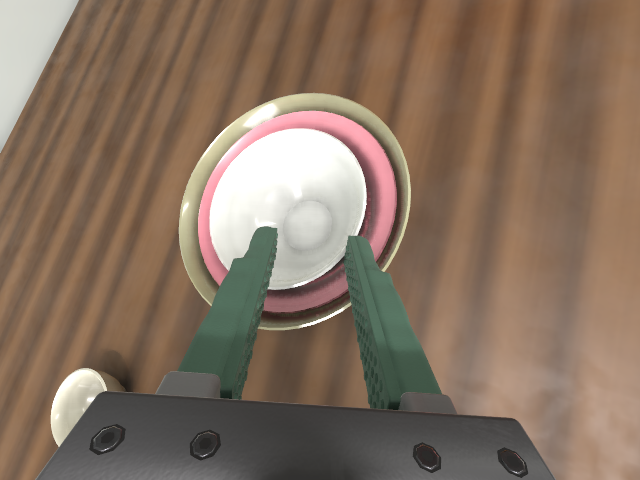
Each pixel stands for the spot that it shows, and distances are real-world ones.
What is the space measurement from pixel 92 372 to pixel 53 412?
0.051m

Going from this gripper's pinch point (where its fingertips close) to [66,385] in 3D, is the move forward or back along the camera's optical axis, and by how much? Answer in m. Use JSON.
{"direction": "forward", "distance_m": 0.109}

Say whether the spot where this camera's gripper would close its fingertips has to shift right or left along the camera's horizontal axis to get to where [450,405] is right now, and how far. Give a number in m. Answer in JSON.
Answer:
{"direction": "right", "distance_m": 0.035}

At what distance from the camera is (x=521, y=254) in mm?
221

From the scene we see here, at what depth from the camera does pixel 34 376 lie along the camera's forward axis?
1.103ft

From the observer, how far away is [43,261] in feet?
1.247

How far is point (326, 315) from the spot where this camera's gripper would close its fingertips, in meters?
0.044

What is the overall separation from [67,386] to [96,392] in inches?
0.98

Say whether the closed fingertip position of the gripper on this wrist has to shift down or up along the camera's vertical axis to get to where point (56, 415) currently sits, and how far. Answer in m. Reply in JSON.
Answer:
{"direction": "down", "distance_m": 0.150}

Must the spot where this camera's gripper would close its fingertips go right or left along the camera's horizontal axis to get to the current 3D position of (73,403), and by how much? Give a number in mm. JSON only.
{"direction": "left", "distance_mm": 220}

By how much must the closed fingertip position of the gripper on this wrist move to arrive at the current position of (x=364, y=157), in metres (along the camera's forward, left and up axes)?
(0.047, -0.035, 0.060)

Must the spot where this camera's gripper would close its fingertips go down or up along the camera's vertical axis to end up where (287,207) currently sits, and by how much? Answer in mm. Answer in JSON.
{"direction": "up", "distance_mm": 31}

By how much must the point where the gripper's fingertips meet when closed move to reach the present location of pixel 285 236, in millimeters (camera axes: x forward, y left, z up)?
(100, 25, 6)

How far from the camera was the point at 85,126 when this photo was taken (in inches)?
16.72

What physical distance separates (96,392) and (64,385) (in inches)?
1.09

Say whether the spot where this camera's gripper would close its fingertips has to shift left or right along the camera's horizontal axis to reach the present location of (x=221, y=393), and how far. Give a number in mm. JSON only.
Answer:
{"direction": "left", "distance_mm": 19}

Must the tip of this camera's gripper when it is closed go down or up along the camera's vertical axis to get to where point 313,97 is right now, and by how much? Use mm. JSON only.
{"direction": "up", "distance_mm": 107}

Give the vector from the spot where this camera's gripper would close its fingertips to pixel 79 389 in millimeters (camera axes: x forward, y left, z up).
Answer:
(117, 216, -134)

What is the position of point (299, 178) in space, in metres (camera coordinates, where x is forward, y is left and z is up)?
(0.263, 0.017, 0.052)

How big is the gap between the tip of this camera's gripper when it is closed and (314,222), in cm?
9.7
